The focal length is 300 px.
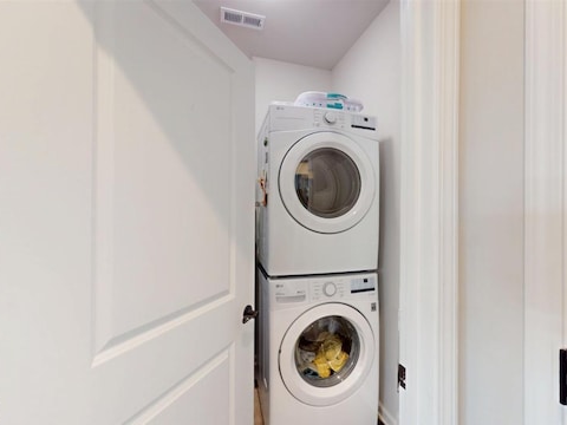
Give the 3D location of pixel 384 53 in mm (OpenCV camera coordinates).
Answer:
(635, -988, 1811)

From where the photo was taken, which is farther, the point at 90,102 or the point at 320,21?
the point at 320,21

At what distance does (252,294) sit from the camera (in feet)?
4.09

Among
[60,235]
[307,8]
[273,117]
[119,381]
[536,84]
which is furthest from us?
[307,8]

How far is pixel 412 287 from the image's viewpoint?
667 millimetres

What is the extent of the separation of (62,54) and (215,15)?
5.67 feet

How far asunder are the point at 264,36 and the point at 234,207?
166cm

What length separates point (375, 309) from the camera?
164 centimetres

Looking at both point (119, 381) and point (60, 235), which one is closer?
point (60, 235)

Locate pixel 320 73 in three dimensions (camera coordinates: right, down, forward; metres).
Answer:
(0.35, -1.25, 2.69)

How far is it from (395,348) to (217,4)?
91.1 inches

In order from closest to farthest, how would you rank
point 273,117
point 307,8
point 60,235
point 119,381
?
1. point 60,235
2. point 119,381
3. point 273,117
4. point 307,8

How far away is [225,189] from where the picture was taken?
1083mm

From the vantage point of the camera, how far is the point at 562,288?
1.45 feet

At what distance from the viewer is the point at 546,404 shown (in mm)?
462

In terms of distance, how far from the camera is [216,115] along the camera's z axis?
1037mm

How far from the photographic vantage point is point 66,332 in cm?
61

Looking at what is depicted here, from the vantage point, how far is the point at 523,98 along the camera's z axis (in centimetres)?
50

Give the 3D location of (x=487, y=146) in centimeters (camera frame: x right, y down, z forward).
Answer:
(42, -13, 57)

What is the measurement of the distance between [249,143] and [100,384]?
89 centimetres

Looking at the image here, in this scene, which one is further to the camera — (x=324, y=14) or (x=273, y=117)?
(x=324, y=14)

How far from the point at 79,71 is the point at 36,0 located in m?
0.11

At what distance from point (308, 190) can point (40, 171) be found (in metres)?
1.23
